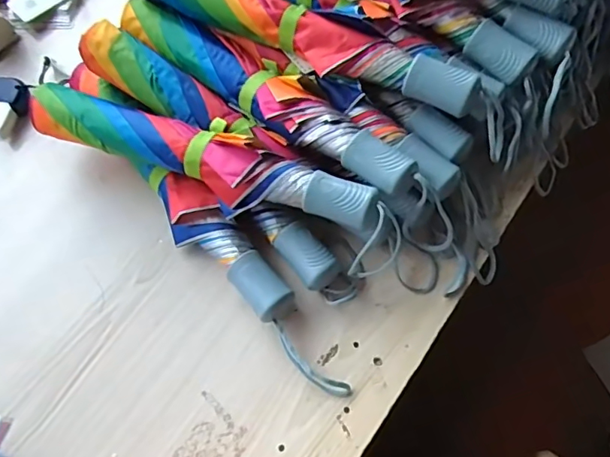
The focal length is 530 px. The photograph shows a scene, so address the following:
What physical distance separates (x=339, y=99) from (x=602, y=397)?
3.388 ft

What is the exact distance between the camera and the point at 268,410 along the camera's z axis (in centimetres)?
44.9

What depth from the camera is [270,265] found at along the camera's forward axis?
1.583 ft

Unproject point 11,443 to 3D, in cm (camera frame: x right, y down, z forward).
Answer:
(-24.4, 17.9, 43.9)

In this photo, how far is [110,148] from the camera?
0.486m

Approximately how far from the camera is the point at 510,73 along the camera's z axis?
465mm

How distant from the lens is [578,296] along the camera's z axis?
1.551 metres

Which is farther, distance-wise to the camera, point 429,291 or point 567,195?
point 567,195

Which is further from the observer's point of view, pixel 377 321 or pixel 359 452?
pixel 377 321

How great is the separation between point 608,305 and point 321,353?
4.384 feet

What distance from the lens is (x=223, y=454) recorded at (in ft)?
1.416

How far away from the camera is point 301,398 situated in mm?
451

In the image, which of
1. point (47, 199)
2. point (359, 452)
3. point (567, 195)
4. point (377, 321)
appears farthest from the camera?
point (567, 195)

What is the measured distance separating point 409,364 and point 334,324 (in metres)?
0.073

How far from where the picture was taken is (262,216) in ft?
1.585

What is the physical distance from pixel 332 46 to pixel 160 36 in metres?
0.177

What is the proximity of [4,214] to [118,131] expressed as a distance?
166mm

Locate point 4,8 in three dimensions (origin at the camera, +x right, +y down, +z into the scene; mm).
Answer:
(-351, -257, 618)

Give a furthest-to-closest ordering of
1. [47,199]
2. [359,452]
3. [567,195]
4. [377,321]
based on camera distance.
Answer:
[567,195] → [47,199] → [377,321] → [359,452]

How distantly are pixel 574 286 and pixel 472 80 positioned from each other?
1.341 metres

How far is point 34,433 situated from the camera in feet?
1.450

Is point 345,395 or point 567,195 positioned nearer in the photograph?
point 345,395

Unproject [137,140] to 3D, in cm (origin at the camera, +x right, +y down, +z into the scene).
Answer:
(-14.9, -7.9, 47.0)
